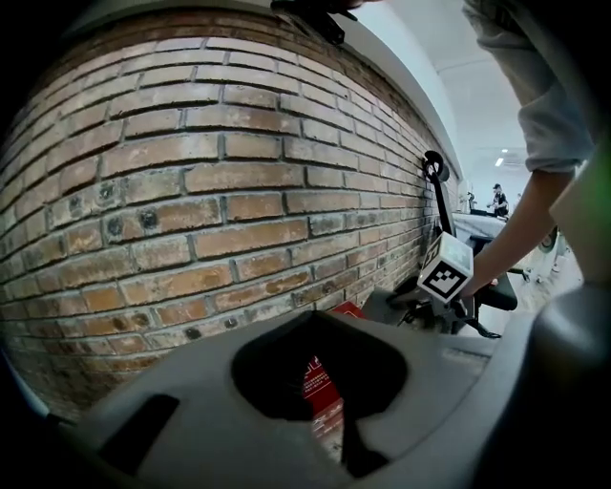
Prompt: In this picture, how far from the camera is the surface at (x=330, y=290)?
1. 0.416 m
2. 0.237 m
3. 0.730 m
Response: 1

Prompt: Which is further off, the surface at (x=219, y=123) or the surface at (x=392, y=182)?
1. the surface at (x=392, y=182)
2. the surface at (x=219, y=123)
Response: 1

Prompt: Report the depth value at the surface at (x=261, y=147).
1. 0.247 m
2. 0.062 m
3. 0.124 m
Response: 1

